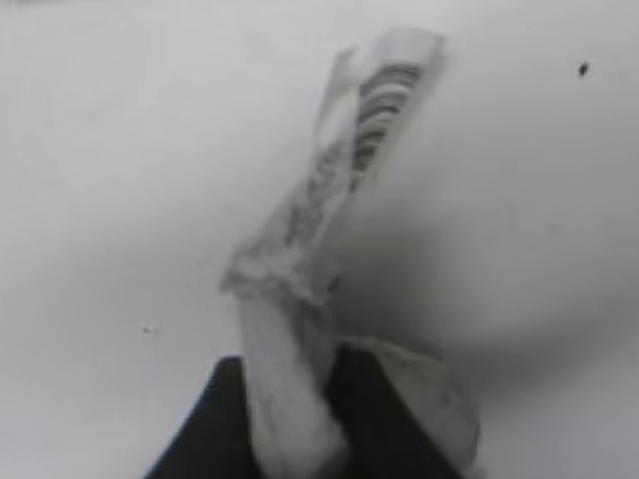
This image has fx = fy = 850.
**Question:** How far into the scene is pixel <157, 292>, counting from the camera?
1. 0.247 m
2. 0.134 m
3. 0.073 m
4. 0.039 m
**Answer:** 2

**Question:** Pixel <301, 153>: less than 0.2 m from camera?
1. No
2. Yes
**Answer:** 2

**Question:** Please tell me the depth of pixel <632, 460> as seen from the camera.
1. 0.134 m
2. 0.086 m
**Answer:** 1

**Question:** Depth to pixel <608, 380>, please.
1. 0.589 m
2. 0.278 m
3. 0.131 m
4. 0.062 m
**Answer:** 3

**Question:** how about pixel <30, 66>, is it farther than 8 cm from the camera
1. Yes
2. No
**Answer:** 1

